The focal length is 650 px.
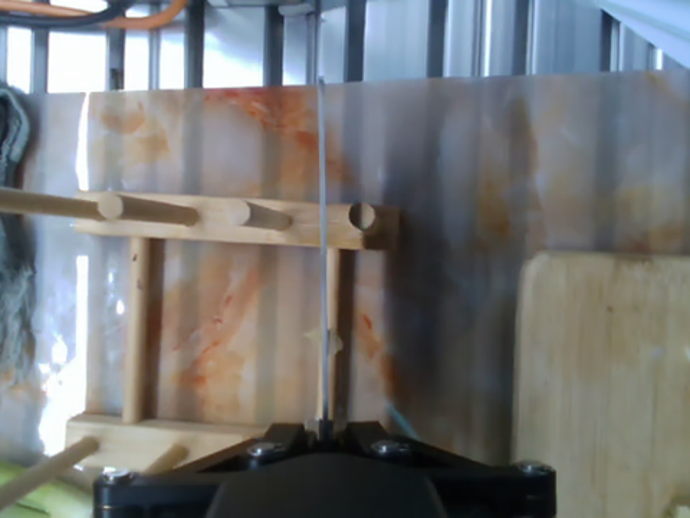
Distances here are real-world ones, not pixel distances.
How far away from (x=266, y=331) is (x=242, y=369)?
0.073 feet

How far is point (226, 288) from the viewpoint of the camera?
319mm

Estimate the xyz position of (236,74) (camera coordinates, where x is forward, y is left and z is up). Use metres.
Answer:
(0.317, 0.053, 0.090)

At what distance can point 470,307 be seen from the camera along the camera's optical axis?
311 millimetres

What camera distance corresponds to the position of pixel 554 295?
0.290 m

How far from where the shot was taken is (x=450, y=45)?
309 mm

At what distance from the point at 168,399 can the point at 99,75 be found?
0.539 feet

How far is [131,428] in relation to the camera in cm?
31.7

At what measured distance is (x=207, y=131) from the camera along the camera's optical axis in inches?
12.53

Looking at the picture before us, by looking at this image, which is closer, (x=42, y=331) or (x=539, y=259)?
(x=539, y=259)

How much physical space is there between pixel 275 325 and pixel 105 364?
0.088 metres

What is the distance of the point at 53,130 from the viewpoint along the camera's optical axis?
0.324m

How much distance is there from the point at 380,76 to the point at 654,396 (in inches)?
7.51

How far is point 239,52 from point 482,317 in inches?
6.85

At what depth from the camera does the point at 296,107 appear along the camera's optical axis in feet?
1.033

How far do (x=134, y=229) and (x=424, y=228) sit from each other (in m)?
0.140

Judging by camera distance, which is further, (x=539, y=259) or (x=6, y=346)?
(x=6, y=346)

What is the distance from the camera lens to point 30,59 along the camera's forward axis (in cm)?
32.4

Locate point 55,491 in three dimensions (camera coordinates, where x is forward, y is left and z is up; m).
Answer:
(0.326, 0.145, -0.116)

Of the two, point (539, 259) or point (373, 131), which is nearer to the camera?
point (539, 259)

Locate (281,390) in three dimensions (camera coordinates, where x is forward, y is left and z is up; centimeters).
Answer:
(31.8, 3.1, -6.4)
